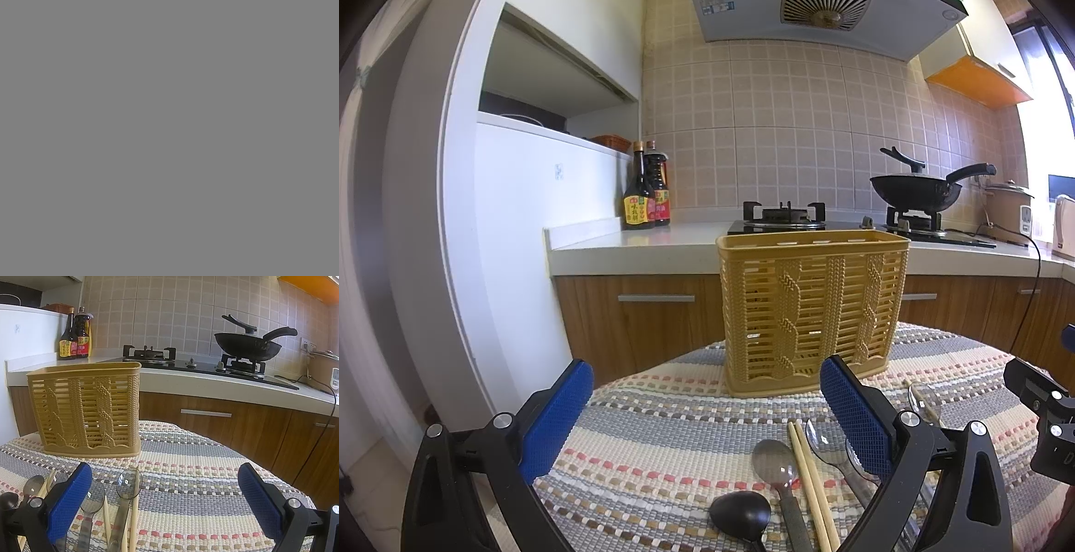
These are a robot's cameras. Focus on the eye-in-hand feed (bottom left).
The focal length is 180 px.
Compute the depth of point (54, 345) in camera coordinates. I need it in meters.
0.725m
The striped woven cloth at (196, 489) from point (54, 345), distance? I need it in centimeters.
91.9cm
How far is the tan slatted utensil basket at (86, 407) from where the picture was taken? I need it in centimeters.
24.5cm
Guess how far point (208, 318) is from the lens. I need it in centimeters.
91.7cm
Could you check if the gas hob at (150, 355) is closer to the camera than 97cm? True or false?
True
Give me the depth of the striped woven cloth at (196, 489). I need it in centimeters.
23.2cm
